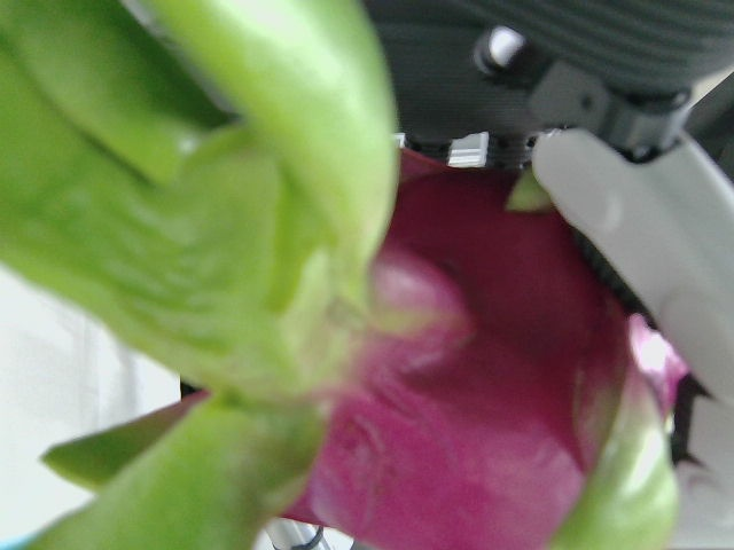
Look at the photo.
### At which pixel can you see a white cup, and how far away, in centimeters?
white cup not visible

